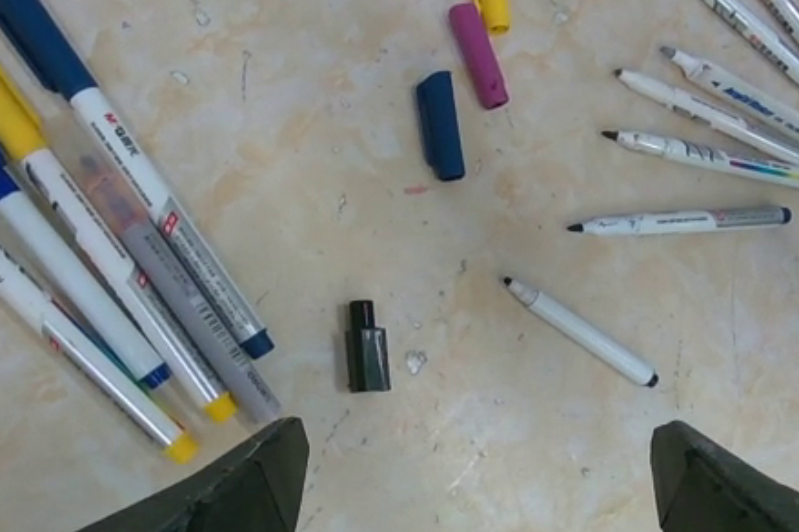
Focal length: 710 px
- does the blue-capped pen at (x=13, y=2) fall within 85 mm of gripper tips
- No
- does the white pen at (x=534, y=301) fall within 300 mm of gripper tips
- Yes
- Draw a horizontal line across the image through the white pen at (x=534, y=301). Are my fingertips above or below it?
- Below
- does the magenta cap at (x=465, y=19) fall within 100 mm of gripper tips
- No
